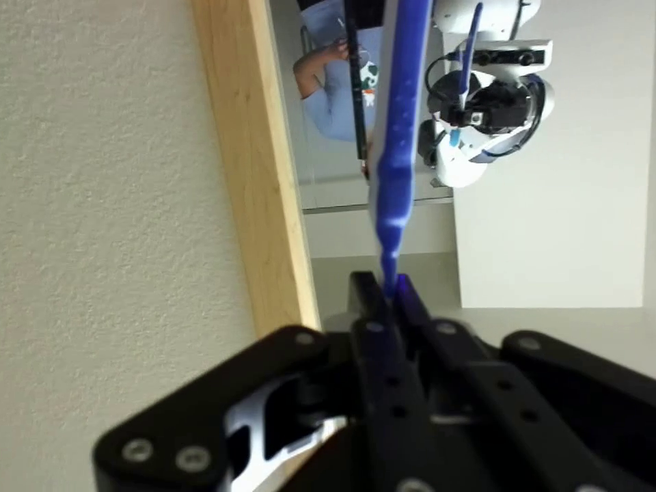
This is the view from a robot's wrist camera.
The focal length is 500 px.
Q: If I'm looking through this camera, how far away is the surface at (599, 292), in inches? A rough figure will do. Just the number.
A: 99
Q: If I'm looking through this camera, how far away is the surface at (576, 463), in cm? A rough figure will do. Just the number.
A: 8
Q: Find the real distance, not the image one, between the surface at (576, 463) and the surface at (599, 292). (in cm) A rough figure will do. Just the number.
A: 274
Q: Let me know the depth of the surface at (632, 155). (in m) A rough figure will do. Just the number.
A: 2.23
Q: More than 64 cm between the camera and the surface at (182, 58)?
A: no
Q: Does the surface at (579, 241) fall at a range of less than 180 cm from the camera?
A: no
